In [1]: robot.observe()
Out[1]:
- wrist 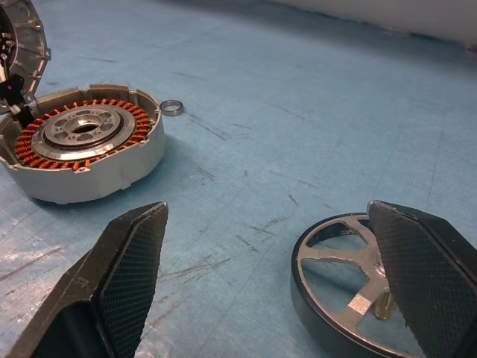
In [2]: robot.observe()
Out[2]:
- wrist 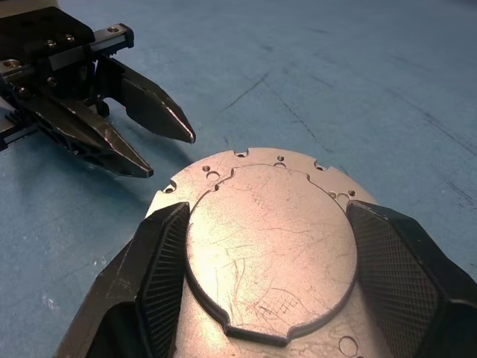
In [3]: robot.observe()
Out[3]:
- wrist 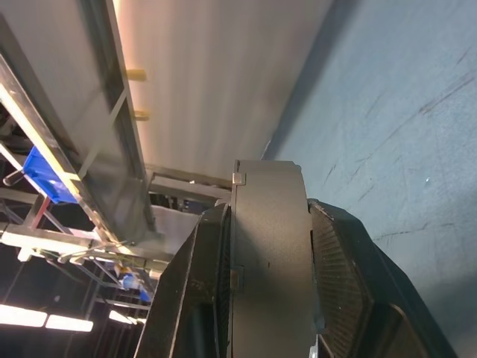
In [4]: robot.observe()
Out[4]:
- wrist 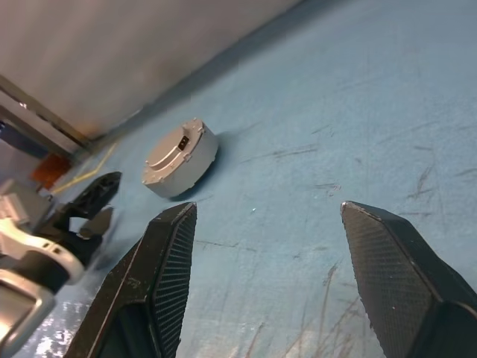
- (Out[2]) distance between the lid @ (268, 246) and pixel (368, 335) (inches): 1.5
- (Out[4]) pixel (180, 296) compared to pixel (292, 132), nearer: pixel (180, 296)
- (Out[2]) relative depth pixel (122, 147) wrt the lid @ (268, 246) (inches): 1.3
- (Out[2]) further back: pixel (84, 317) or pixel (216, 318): pixel (216, 318)
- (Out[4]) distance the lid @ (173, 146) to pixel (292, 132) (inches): 4.8
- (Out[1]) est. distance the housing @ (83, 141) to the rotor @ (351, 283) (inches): 6.6
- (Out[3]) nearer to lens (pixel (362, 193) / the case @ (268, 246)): case @ (268, 246)
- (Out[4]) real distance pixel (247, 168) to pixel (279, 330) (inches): 5.8
